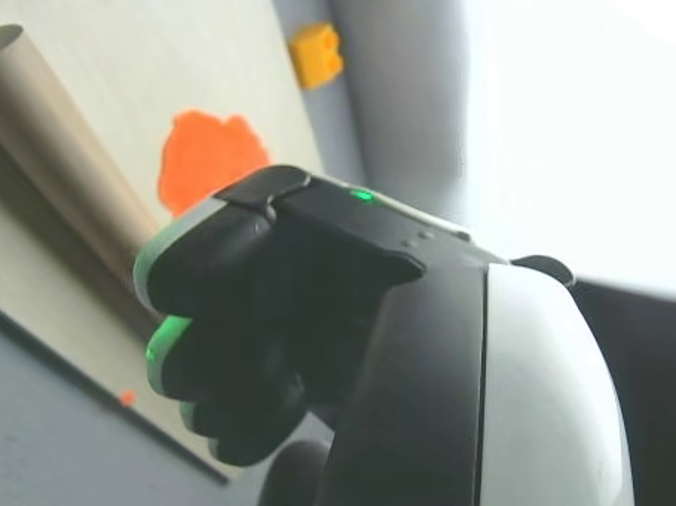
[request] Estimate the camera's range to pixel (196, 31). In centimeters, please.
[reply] Approx. 25.0 cm
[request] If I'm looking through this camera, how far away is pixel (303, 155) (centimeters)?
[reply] Approx. 35.1 cm
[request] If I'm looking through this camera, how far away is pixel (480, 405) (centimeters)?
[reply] Approx. 5.7 cm
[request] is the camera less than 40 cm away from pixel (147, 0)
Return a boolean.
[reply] True
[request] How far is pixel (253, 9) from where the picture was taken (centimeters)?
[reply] Approx. 28.6 cm
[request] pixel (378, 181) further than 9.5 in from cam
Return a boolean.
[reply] True
